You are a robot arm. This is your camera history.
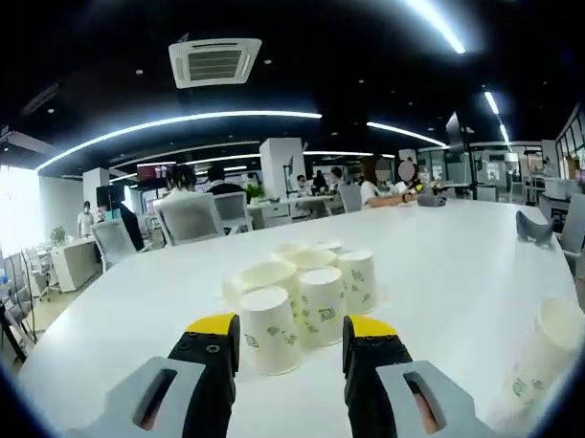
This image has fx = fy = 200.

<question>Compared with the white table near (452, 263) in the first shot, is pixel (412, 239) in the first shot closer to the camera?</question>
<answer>no</answer>
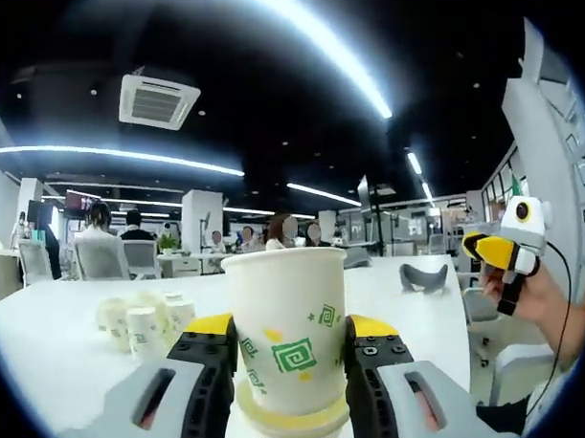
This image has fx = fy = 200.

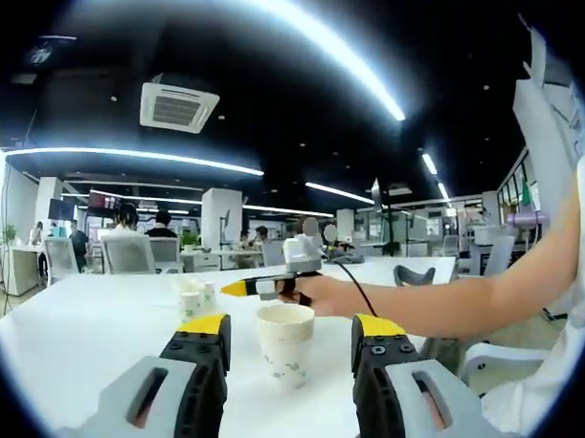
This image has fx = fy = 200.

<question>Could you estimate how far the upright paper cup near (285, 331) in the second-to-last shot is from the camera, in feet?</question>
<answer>0.3</answer>
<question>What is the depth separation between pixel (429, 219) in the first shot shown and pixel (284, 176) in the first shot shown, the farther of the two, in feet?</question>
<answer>12.9</answer>
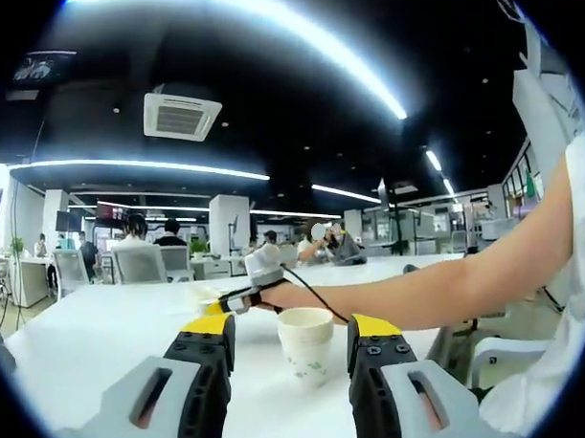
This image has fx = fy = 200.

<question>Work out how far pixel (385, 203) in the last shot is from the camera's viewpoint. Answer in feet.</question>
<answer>6.3</answer>
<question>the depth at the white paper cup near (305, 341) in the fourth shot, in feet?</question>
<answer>0.7</answer>
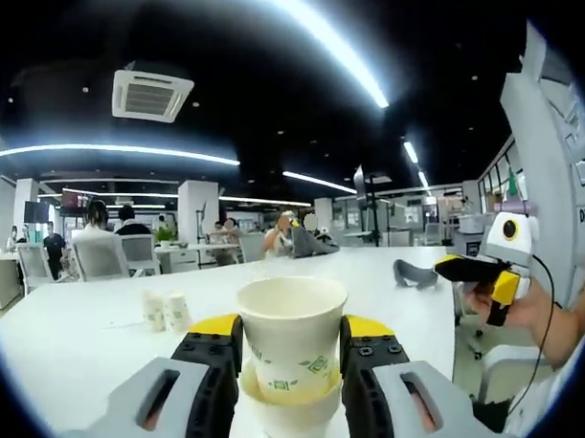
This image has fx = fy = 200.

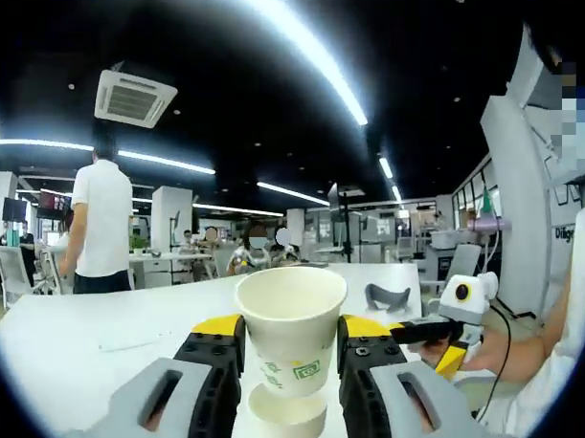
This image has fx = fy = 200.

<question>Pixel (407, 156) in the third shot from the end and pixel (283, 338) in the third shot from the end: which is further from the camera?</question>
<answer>pixel (407, 156) in the third shot from the end</answer>
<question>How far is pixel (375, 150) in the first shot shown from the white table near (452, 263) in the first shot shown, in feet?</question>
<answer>17.2</answer>
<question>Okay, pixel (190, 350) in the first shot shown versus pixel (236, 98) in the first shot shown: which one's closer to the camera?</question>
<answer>pixel (190, 350) in the first shot shown</answer>
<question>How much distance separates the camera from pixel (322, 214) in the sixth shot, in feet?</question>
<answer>17.2</answer>
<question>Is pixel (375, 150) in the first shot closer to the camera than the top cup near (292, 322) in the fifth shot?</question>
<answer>no</answer>
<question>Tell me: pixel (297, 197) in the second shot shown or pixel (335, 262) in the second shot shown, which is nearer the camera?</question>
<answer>pixel (335, 262) in the second shot shown</answer>
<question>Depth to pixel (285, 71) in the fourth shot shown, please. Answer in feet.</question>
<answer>5.7</answer>
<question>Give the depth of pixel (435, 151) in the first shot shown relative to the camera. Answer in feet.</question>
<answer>13.9</answer>
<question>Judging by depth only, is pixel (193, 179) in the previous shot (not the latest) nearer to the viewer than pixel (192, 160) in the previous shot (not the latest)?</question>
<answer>no</answer>
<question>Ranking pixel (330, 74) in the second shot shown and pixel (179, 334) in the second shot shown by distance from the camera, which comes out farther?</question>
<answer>pixel (330, 74) in the second shot shown</answer>
